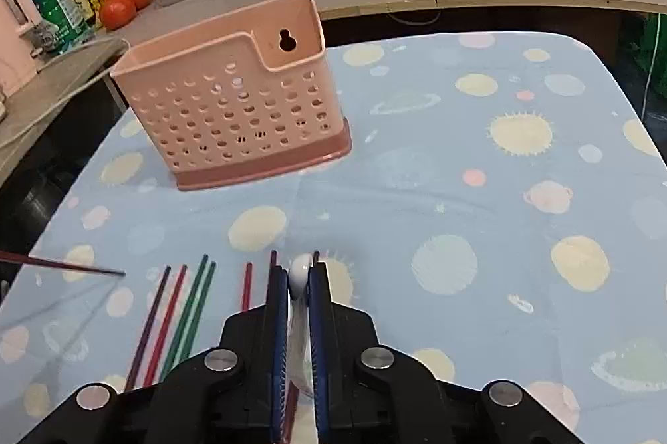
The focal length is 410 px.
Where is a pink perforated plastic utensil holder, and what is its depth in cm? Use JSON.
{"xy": [229, 102], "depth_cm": 34.4}
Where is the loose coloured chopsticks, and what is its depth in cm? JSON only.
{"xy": [184, 322], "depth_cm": 30.2}
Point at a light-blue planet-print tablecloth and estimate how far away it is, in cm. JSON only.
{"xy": [495, 230], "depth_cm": 28.2}
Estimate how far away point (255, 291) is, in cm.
30.9
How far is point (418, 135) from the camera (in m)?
0.379
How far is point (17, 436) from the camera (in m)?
0.245
